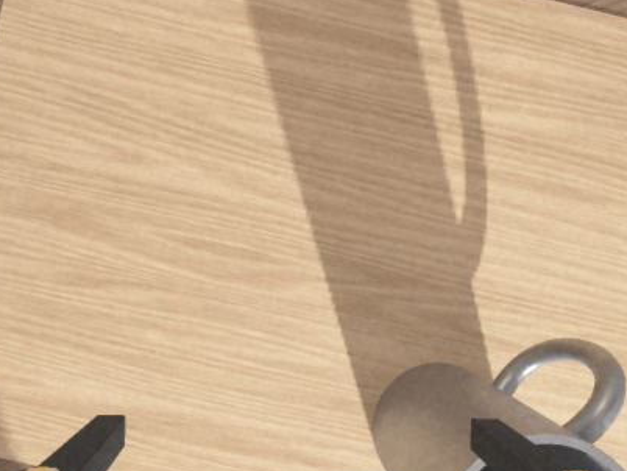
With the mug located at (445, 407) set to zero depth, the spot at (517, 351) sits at 7 cm.
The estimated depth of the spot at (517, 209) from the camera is 28 cm.
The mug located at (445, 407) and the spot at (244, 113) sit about 17 cm from each other.
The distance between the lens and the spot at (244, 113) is 27 cm.
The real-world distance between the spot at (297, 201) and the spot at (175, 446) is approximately 14 cm.
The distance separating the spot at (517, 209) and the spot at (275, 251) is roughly 13 cm.
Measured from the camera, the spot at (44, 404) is 25 cm away.
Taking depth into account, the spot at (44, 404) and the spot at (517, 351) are 24 cm apart.
